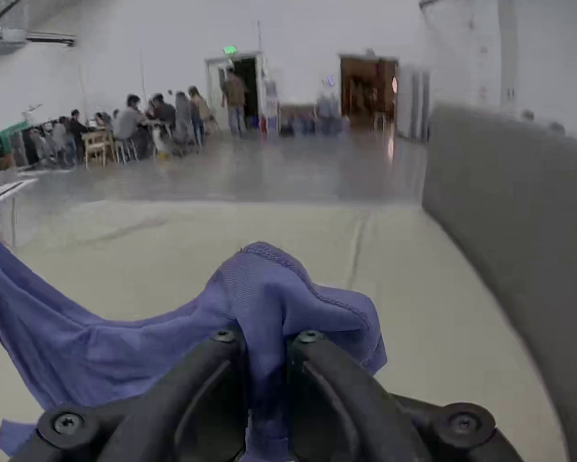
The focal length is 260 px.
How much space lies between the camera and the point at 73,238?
91.1 cm

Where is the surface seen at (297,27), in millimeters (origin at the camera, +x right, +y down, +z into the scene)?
(352, -5053, 5129)

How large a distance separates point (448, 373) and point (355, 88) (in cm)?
748.7

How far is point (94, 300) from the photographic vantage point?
24.53 inches

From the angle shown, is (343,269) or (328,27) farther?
(328,27)

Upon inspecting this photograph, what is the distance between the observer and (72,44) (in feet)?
15.504

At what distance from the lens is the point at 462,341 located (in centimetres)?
52.9

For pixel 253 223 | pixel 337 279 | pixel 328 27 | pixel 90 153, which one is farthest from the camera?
pixel 328 27

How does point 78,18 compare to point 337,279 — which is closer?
point 337,279

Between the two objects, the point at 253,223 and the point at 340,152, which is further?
the point at 340,152

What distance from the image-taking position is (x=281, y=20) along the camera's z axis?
503.9 cm

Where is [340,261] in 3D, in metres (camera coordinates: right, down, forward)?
(0.170, 0.100, 0.841)

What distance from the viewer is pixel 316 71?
18.758 ft

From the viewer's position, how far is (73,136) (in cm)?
398.3

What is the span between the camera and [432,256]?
840 millimetres

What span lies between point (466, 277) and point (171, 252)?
1026mm

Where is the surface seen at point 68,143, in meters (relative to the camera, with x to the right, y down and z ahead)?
(-4.864, -1.859, 4.095)

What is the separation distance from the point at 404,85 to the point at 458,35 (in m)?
2.746

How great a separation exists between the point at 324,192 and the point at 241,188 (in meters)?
0.953

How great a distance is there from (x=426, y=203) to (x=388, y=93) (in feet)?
22.348

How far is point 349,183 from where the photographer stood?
10.243ft

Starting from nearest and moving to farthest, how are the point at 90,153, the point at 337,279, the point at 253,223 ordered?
the point at 337,279
the point at 253,223
the point at 90,153

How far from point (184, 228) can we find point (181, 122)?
3.816 metres
